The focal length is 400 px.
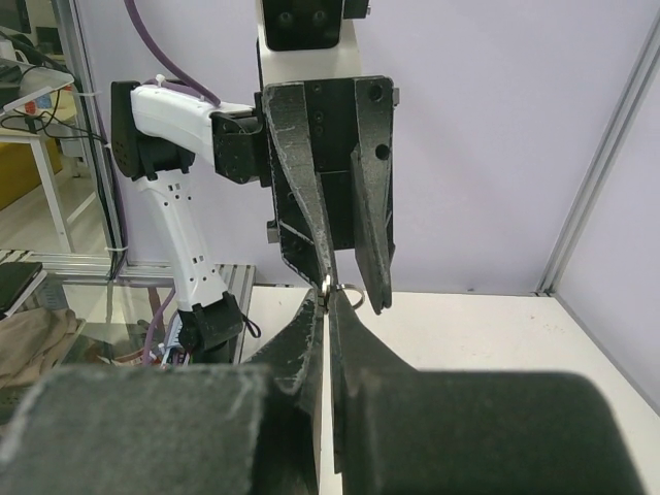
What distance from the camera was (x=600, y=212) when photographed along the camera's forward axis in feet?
2.794

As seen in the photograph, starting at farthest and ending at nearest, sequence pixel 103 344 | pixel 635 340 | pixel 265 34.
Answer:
pixel 103 344 > pixel 635 340 > pixel 265 34

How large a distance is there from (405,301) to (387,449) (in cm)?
86.2

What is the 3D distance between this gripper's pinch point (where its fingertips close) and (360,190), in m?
0.076

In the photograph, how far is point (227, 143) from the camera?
349mm

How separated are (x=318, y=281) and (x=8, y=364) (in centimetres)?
93.3

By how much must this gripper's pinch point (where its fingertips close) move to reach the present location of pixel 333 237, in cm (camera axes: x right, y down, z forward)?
(0.3, -2.6, 10.2)

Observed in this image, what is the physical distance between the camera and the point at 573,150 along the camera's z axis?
835mm

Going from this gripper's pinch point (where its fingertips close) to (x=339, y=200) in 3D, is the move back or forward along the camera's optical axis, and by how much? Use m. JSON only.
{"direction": "forward", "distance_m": 0.093}

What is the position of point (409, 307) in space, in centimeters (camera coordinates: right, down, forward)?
(16.6, 12.2, 85.3)

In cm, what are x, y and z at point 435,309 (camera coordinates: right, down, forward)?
(22.3, 12.7, 85.8)

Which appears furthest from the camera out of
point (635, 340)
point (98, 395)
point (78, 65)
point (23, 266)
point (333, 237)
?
point (23, 266)

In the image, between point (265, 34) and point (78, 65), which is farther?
point (78, 65)

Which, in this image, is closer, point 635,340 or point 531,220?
point 635,340

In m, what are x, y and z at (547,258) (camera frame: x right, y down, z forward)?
(0.528, 0.020, 0.978)

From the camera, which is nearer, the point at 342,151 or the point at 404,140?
the point at 342,151

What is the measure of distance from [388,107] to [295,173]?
0.063 metres

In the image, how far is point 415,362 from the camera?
720 mm

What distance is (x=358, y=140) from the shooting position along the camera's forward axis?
217 mm

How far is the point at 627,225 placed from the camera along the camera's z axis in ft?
2.562

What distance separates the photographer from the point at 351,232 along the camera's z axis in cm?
25.0

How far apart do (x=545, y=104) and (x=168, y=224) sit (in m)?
0.729

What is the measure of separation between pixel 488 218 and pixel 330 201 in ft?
2.490

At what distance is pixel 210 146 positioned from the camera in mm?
385

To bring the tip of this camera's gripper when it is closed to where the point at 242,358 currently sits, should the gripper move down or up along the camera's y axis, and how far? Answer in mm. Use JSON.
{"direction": "down", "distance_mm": 169}

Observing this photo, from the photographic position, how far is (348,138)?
0.226 m
